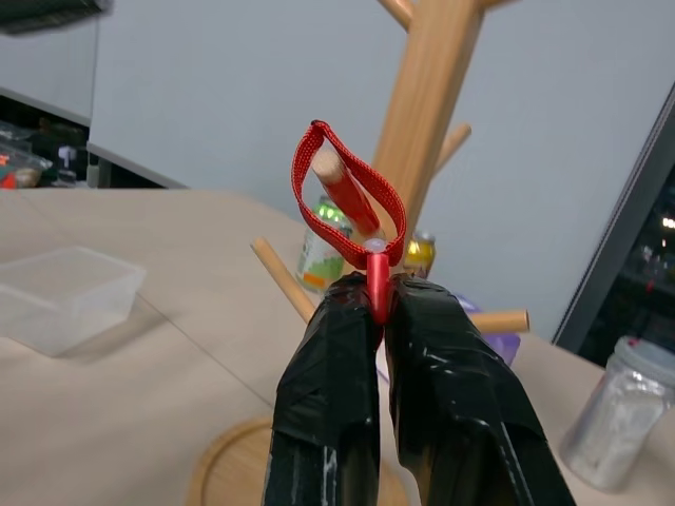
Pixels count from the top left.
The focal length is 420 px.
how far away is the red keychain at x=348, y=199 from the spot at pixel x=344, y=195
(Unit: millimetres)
2
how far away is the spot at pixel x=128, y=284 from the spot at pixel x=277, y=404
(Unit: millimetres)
319
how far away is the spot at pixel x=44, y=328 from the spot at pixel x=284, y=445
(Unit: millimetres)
303
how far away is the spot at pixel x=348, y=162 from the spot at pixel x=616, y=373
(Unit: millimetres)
298
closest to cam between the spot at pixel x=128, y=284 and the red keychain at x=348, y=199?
red keychain at x=348, y=199
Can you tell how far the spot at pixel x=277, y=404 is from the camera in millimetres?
61
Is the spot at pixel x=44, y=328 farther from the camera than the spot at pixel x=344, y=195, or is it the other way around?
spot at pixel x=44, y=328
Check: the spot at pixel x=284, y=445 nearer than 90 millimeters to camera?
Yes
